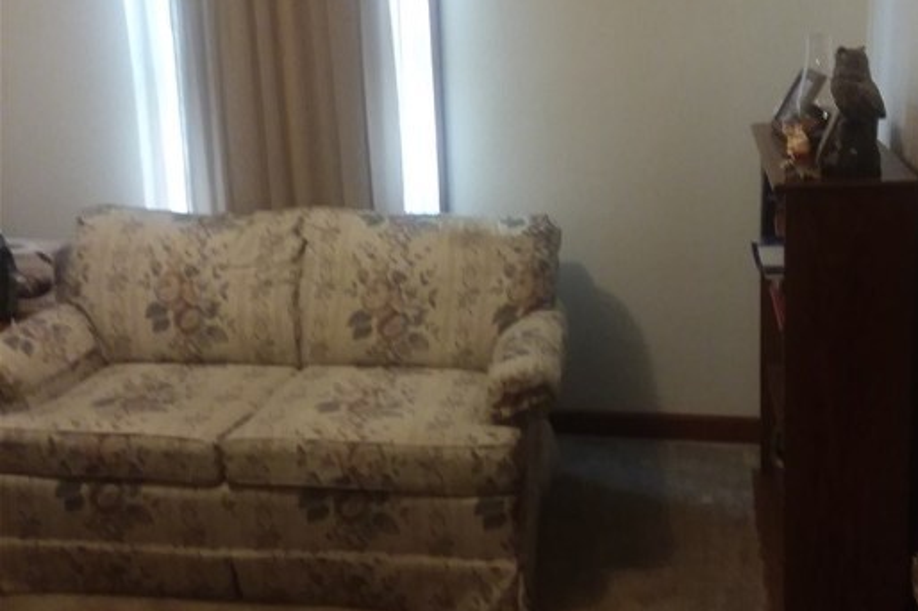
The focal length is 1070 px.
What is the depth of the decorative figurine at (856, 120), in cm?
204.3
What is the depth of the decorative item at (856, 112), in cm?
204.3
